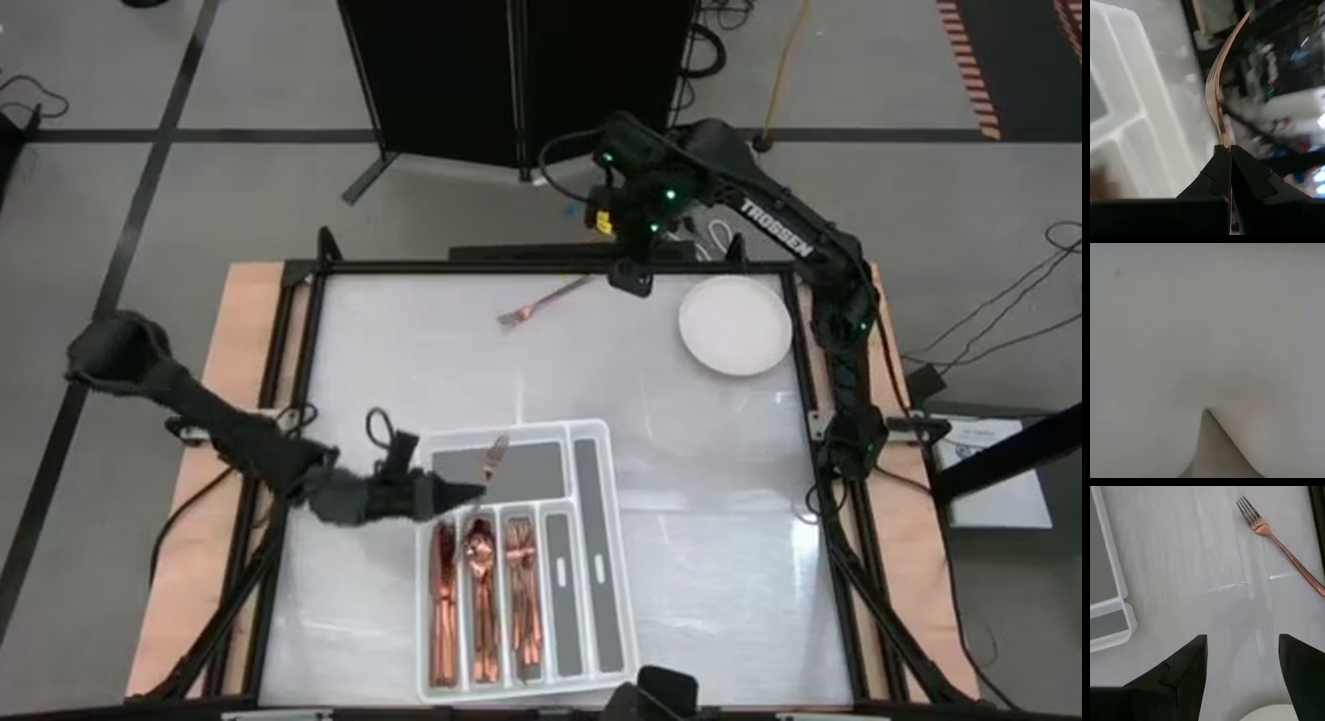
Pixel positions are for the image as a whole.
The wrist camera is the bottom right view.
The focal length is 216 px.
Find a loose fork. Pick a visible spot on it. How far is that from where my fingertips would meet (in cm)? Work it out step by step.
Where the fingertips would meet: at (1242, 643), depth ≈ 10.9 cm
Loose fork: at (1279, 547), depth ≈ 34.1 cm
Forward = object depth − fingertip depth = 34.1 − 10.9 = 23.2 cm
Right of the fingertips ≈ 8.1 cm
Down from the fingertips ≈ -11.3 cm
Total distance = √(forward² + right² + down²) = √(23.2² + 8.1² + (-11.3)²) = 27.0 cm
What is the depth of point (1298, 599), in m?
0.339
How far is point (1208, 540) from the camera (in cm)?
34.9
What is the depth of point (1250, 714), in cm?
32.9
